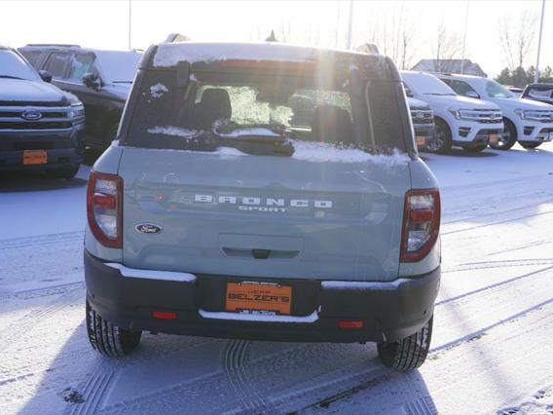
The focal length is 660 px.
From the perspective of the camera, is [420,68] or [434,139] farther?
[420,68]

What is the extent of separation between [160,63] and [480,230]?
210 inches

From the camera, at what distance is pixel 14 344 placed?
3898 millimetres

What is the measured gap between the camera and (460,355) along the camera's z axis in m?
4.07

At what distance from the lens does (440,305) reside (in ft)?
16.2

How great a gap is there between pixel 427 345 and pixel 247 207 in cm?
136

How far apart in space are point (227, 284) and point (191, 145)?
674 mm

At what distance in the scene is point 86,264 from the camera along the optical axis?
10.8 ft

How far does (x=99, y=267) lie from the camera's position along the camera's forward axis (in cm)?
316

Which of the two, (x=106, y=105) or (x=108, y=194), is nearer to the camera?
(x=108, y=194)

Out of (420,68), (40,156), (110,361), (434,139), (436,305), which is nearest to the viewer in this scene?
(110,361)

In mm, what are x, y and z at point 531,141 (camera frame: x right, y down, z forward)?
(6604, -1705, 17217)

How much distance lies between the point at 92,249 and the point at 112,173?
0.41m

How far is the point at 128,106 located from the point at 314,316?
1347 mm

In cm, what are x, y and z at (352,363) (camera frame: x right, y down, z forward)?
(45, 92, 389)

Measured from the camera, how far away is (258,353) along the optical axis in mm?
3966

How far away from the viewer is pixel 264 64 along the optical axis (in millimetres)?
3260

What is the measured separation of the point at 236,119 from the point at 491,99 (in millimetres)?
15027

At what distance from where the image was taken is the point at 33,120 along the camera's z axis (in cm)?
832

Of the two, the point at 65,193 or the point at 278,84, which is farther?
the point at 65,193

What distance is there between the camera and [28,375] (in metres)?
3.52

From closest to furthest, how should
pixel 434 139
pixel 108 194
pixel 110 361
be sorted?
pixel 108 194, pixel 110 361, pixel 434 139

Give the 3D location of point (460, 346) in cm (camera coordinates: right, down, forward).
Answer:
(117, 88, 421)
